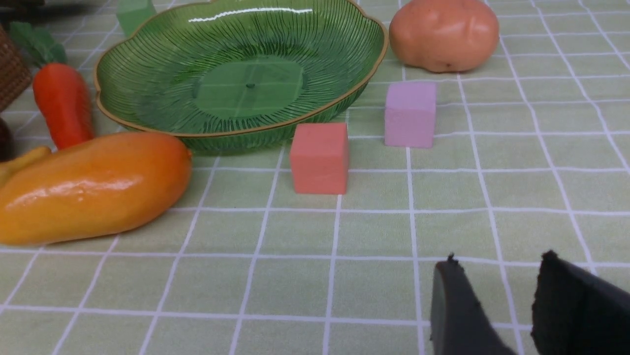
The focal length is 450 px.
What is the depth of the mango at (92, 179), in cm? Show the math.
Actual size: about 5.8 cm
Opposite edges: (86, 142), (101, 235)
Size in the image = sqrt((101 - 86)^2 + (235 - 142)^2) = 94 px
Distance = focal length * actual size / size in the image = 450 * 5.8 / 94 = 27.8 cm
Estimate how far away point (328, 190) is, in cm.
30.3
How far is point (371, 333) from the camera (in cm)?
23.1
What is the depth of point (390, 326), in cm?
23.3
